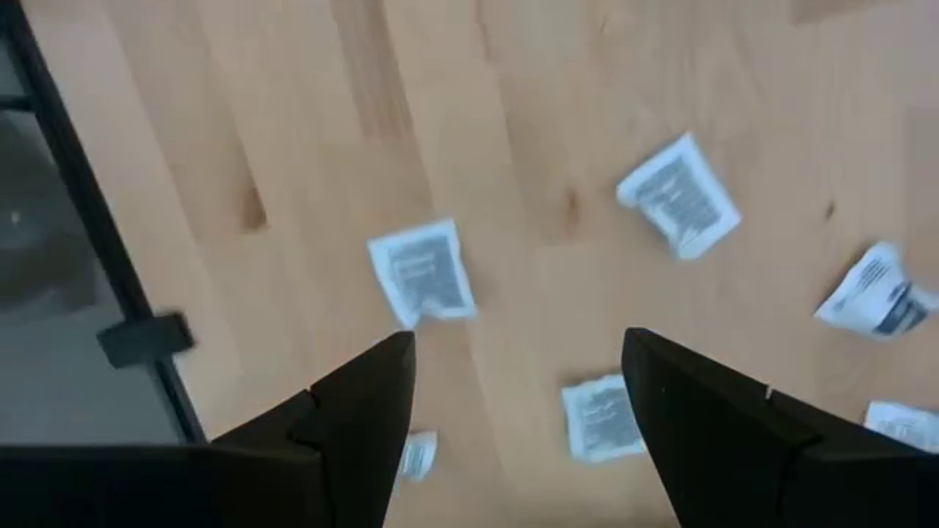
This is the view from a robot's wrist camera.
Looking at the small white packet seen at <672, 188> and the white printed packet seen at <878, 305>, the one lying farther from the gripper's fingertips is the white printed packet.
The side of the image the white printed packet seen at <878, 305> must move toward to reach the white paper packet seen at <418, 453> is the left.
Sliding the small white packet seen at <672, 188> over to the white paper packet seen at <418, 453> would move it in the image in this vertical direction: down.
